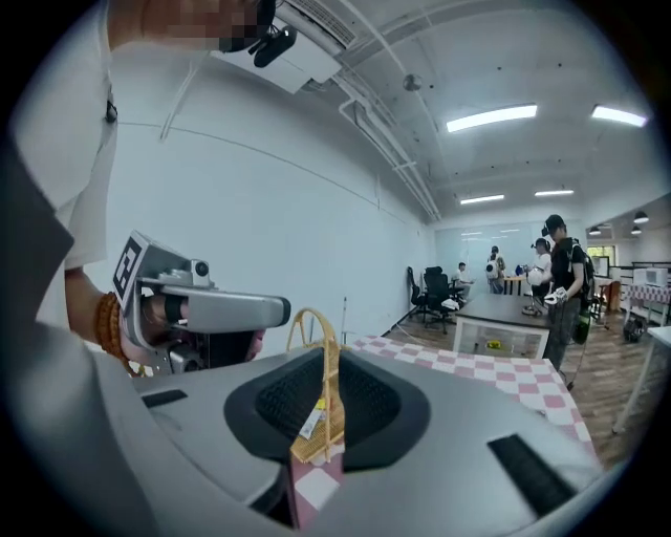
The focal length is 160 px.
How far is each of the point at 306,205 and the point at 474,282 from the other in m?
5.058

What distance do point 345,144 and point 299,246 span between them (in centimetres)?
160.0

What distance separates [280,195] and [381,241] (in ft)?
5.283

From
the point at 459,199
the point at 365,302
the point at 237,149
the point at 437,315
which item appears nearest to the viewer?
the point at 237,149

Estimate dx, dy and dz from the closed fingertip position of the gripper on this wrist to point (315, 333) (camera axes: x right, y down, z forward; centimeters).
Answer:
(-15.9, 54.3, 124.4)

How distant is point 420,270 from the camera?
3.845 metres

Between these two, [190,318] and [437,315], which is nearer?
[190,318]

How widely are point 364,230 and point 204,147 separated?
5.886 feet

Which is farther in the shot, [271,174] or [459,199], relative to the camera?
[459,199]

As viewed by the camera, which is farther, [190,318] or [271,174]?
[271,174]

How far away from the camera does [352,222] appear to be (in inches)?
70.55

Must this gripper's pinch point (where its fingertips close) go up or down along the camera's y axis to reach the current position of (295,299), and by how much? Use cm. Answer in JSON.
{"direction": "down", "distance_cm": 20.8}

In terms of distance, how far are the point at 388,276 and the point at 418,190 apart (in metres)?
1.937

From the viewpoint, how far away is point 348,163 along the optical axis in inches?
70.64

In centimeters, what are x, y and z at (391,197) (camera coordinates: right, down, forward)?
(107.4, -127.8, 267.9)

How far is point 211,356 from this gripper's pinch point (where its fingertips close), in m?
0.112

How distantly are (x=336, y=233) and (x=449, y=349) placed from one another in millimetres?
2090

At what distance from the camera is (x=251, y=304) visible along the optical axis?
11.1 centimetres

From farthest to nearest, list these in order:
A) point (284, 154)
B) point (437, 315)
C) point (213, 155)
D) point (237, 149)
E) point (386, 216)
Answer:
point (437, 315) > point (386, 216) > point (284, 154) > point (237, 149) > point (213, 155)

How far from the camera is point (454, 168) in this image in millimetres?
2992

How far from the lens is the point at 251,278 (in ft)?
3.235

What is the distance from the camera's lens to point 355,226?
72.28 inches

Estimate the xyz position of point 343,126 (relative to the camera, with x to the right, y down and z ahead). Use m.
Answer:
(0.137, -1.940, 1.749)

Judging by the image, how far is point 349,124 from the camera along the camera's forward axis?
185.1 centimetres

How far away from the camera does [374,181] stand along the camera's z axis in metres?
2.246

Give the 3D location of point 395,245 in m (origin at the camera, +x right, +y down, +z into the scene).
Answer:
(1.110, -0.371, 2.683)

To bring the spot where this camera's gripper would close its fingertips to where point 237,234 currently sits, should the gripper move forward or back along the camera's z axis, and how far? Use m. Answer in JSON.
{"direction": "forward", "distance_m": 0.818}
